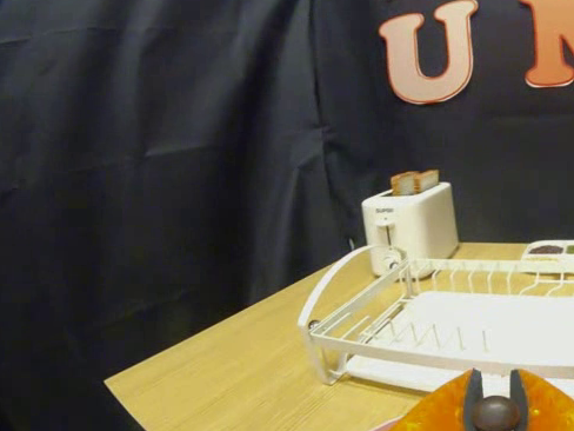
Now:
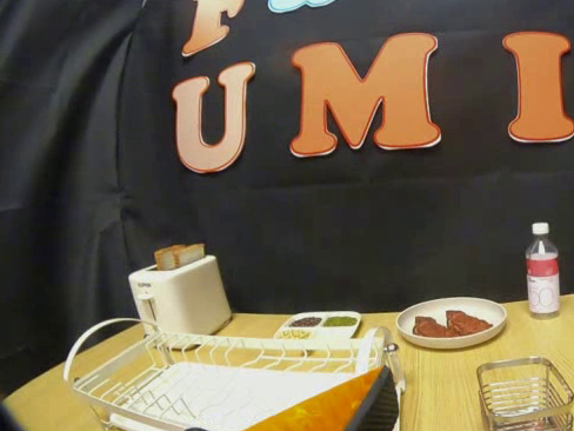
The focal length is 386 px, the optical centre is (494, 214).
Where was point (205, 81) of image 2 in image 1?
[418, 18]
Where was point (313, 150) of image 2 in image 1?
[550, 81]
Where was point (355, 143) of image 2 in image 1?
out of view
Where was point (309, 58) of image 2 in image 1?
out of view
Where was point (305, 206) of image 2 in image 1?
[543, 138]
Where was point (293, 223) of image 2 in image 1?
[529, 153]
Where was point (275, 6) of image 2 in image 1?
out of view
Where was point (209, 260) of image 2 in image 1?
[445, 187]
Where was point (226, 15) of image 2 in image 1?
out of view
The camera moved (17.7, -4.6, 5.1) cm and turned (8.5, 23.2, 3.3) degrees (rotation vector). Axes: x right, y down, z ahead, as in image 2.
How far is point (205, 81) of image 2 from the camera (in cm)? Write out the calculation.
In image 1: (418, 18)
Lens distortion: too large to triangulate
Depth by eye ~ 73.4 cm
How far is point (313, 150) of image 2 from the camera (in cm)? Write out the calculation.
In image 1: (550, 81)
Lens distortion: too large to triangulate
Depth by eye ~ 78.1 cm
